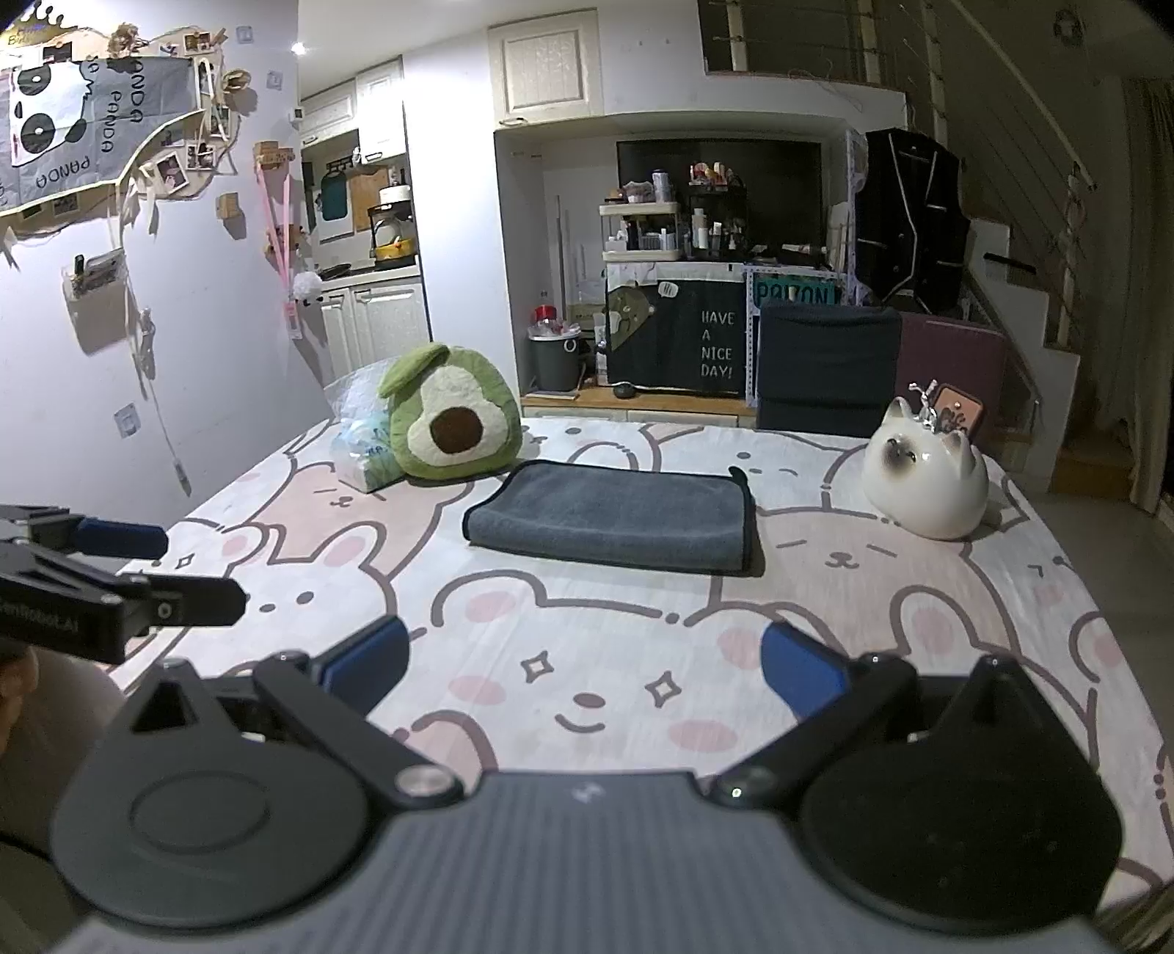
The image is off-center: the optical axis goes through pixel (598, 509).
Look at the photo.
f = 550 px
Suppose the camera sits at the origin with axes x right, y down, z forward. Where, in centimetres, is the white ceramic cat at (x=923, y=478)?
(35.9, -2.2, 50.3)
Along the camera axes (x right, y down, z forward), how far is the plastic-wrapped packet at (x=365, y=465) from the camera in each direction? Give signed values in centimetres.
(-29.1, -4.4, 68.0)
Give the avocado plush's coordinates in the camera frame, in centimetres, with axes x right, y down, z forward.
(-17.0, -11.2, 68.6)
